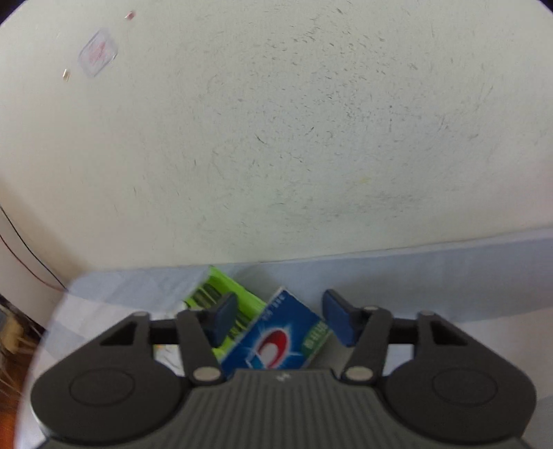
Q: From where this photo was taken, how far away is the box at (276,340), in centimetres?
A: 13.0 cm
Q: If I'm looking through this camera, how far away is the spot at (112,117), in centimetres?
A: 13.6 cm
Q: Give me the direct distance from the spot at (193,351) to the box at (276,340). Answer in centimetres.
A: 7.0 cm
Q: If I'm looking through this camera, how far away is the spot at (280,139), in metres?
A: 0.138 m
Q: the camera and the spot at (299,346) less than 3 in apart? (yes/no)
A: no
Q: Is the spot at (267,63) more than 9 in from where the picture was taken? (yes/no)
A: no
